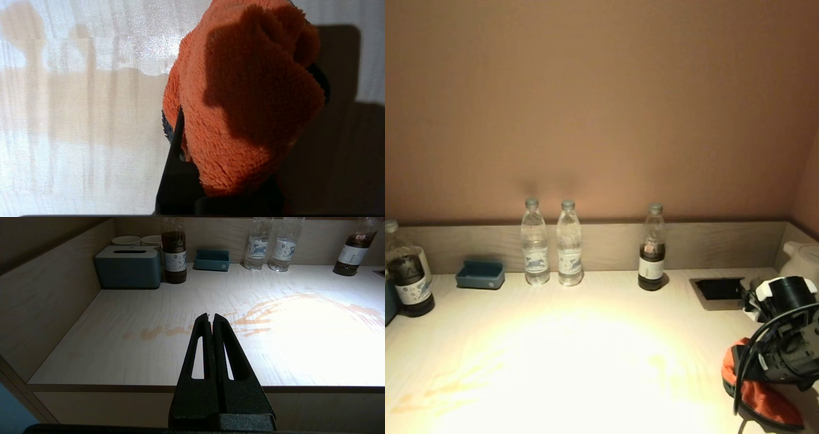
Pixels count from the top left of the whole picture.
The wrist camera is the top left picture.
What's the distance to the surface at (103, 17) from the camera position (millimeters)? Digits only.
Answer:
140
What's the distance from my viewpoint to the surface at (383, 21) (millimeters)? Digits only.
Answer:
113
If you measured from the camera, how much farther would the surface at (14, 37) be than the surface at (379, 171) (millimeters)? Digits only.
Answer:
21
Q: distance between the surface at (383, 21) and the surface at (24, 100) (millimeters)? Digits only.
Answer:
252
Roughly how far is the surface at (77, 74) from the surface at (103, 17) in the actual scene (millimeters)? Digits only.
Answer:
46
